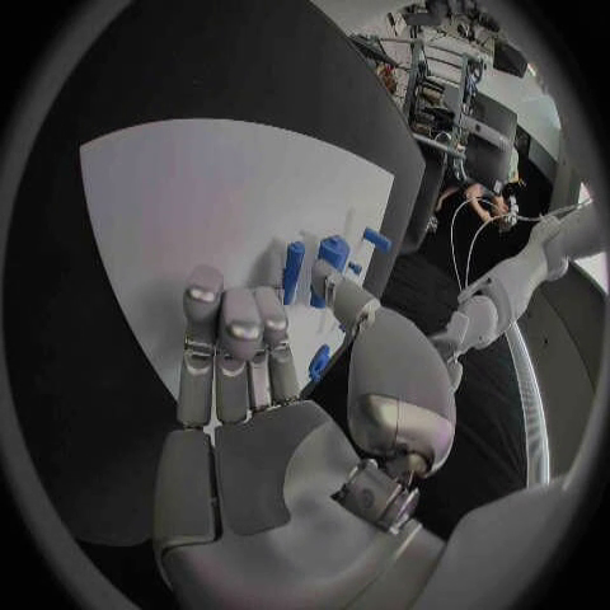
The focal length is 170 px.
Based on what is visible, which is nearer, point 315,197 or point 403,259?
point 315,197

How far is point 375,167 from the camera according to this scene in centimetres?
19.8

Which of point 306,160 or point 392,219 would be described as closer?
point 306,160

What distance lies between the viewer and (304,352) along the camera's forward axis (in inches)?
11.70

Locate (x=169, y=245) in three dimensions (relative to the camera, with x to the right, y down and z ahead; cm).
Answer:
(-7.0, -2.5, 7.5)

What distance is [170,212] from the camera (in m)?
0.068

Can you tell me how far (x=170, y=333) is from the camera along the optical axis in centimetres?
9.5

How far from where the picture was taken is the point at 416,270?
201.9cm

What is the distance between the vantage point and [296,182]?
4.73 inches

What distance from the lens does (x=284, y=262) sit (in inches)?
5.99

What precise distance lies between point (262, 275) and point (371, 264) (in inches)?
12.93

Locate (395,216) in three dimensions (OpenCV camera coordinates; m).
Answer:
(0.249, -0.182, 0.383)

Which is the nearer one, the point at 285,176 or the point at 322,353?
the point at 285,176

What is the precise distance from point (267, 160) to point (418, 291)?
215.3 cm

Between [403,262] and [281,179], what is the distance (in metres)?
2.399

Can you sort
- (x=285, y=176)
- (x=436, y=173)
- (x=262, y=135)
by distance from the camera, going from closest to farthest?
(x=262, y=135)
(x=285, y=176)
(x=436, y=173)

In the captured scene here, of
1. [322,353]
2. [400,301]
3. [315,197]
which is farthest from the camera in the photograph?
[400,301]

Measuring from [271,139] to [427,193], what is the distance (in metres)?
1.376

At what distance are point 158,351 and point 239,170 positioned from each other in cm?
10.7

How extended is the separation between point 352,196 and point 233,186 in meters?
0.150

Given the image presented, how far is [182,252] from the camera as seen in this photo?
8.2 centimetres

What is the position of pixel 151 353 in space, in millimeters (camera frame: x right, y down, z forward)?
(-99, 27, 88)

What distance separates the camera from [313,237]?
0.166 metres
